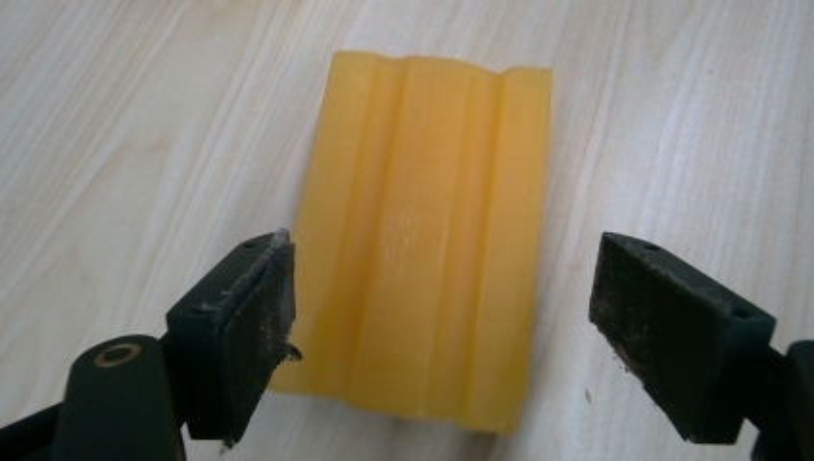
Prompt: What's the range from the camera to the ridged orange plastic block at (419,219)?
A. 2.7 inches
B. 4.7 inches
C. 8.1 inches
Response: B

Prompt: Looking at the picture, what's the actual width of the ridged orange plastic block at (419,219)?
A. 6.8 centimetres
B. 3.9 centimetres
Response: A

